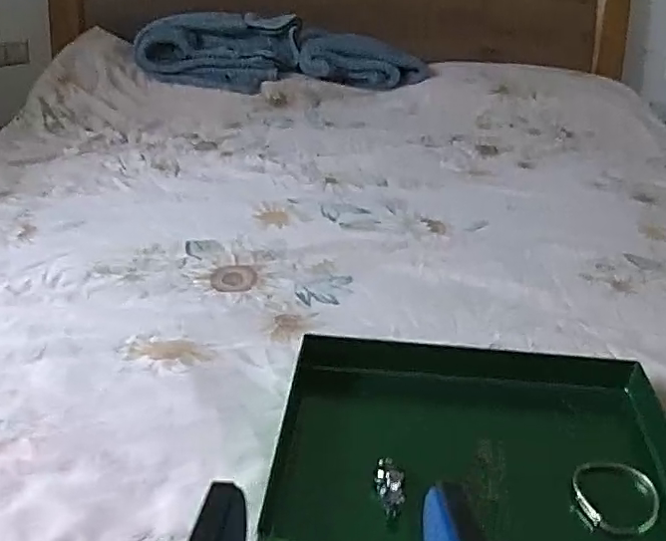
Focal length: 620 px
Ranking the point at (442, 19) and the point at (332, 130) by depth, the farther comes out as the point at (442, 19).
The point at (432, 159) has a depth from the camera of 1.11 m.
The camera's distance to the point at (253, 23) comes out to 1.48 m.
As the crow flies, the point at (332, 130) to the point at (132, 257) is 0.70 m.
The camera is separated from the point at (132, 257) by 0.71 m.
